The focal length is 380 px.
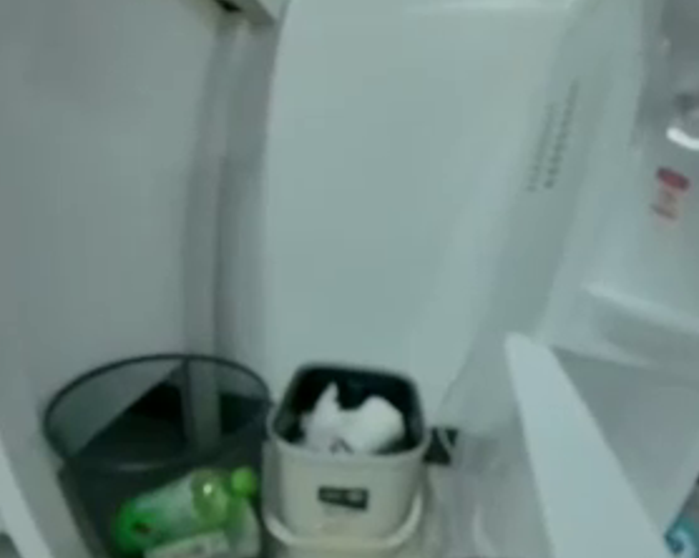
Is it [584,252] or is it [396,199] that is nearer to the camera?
[584,252]

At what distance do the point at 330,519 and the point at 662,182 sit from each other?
1.686 ft

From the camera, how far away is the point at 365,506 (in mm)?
403

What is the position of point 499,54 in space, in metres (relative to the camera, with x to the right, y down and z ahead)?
(0.208, -0.370, 0.558)

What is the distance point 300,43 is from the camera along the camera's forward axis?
0.61m

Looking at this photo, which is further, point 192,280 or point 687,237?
point 192,280

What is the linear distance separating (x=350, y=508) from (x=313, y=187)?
1.580ft

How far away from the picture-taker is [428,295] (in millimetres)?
637

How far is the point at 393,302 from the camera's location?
2.137 feet

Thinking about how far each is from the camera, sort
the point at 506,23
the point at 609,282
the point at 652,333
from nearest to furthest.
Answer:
the point at 652,333 < the point at 609,282 < the point at 506,23

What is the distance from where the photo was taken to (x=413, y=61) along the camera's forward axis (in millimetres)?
586

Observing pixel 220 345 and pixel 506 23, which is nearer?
pixel 506 23

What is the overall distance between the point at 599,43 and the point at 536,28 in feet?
1.04

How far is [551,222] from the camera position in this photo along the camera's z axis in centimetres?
32.1

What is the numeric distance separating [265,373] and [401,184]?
0.41 m

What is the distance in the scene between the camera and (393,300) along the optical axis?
65.0 centimetres

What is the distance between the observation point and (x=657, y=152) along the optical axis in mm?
268

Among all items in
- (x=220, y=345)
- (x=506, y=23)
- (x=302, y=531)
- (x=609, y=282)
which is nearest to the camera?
(x=609, y=282)

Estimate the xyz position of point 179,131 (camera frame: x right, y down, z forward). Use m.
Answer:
(-0.238, -0.204, 0.547)

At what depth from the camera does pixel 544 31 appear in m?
0.54

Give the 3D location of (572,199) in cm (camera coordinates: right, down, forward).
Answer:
(17.9, -7.5, 28.6)

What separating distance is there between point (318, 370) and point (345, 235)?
0.22 metres

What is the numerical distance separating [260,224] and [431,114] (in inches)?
12.71
